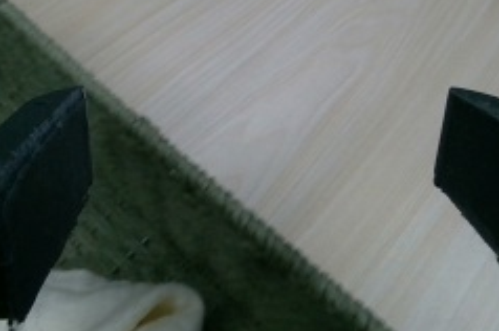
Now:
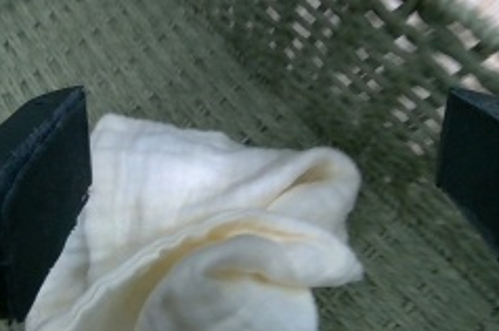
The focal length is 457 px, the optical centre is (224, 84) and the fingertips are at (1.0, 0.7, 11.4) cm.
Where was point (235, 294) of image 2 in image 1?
out of view
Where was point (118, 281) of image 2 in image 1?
out of view
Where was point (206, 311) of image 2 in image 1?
out of view
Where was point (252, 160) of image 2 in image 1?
[104, 302]
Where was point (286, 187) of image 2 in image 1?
[133, 327]
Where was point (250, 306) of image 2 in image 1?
out of view
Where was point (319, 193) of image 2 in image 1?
out of view
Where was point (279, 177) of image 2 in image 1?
[125, 319]
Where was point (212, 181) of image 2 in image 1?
out of view
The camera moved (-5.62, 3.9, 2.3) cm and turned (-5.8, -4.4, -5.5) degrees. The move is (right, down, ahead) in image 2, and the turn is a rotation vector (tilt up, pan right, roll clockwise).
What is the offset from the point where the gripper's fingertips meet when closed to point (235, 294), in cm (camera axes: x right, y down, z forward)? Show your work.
In image 1: out of view, so can't triangulate
Depth by eye ~ 14.9 cm
Right of the camera = (x - centre x) * depth / focal length = (235 - 224) * 14.9 / 457 = 0.4 cm
Down from the camera = (y - centre y) * depth / focal length = (294 - 84) * 14.9 / 457 = 6.8 cm
From the fingertips = (right, down, depth) - fingertips = (0.4, 6.8, 14.9) - (1.0, 0.7, 11.4) = (-0.6, 6.1, 3.5) cm
Between the fingers? no
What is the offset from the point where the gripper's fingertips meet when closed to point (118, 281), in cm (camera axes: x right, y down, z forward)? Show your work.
In image 1: out of view, so can't triangulate
Depth by eye ~ 15.7 cm
Right of the camera = (x - centre x) * depth / focal length = (118 - 224) * 15.7 / 457 = -3.6 cm
Down from the camera = (y - centre y) * depth / focal length = (281 - 84) * 15.7 / 457 = 6.8 cm
From the fingertips = (right, down, depth) - fingertips = (-3.6, 6.8, 15.7) - (1.0, 0.7, 11.4) = (-4.6, 6.1, 4.3) cm
Between the fingers? no
